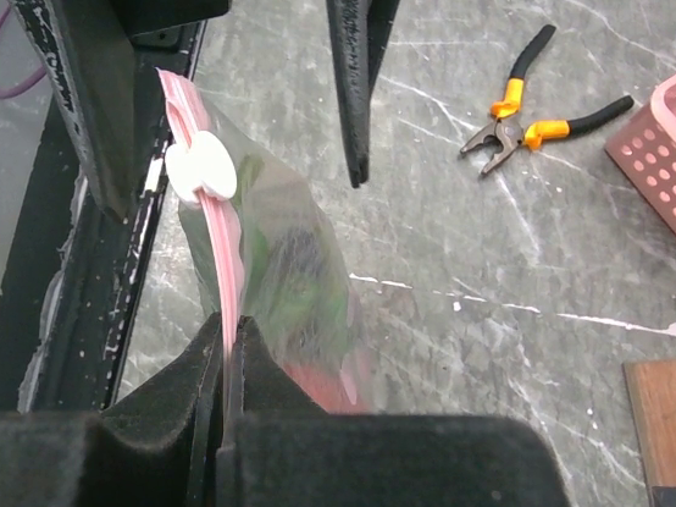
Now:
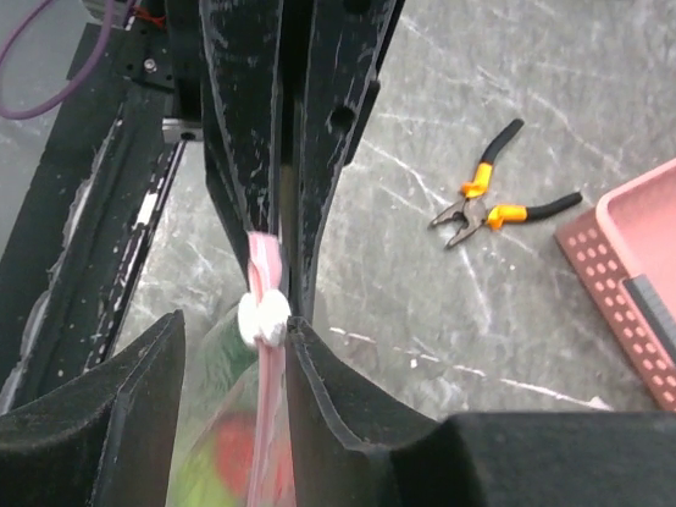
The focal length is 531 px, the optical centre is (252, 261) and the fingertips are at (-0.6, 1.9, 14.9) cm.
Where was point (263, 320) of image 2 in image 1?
[200, 171]
